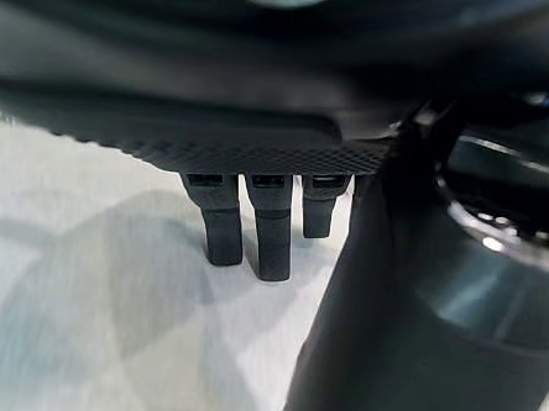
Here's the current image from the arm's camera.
[request] depth from camera for the surface at 168,289
[reply] 174 mm.
[request] distance from camera to the surface at 371,316?
[reply] 73 mm.
[request] How far back from the lens is the surface at 512,380?
[reply] 57 mm.
[request] How far off is the surface at 267,88 from whoever took this picture?
[reply] 61 mm.
[request] Next: depth of the surface at 99,206 minus depth of the surface at 148,98.
[reply] 115 mm.
